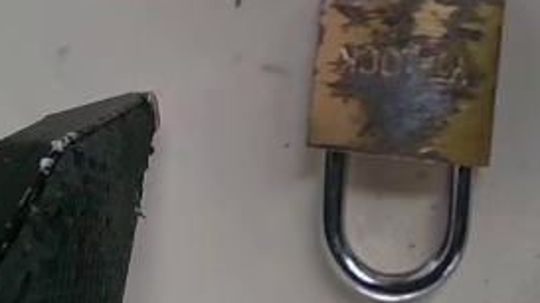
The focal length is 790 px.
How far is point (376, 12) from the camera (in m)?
0.10
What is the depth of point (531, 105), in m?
0.10
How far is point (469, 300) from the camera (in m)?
0.10
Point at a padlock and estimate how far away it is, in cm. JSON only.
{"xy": [406, 38], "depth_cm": 9.8}
